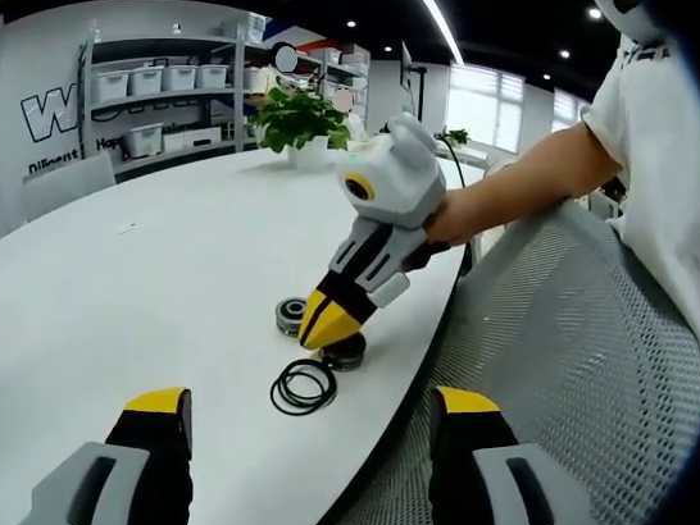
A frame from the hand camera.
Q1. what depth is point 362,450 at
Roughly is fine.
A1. 16 centimeters

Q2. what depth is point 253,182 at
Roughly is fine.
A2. 75 centimeters

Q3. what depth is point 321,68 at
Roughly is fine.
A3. 311 centimeters

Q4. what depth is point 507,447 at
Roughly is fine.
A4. 6 centimeters

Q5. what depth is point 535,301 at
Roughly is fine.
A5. 20 centimeters

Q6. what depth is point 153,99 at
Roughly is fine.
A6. 147 centimeters

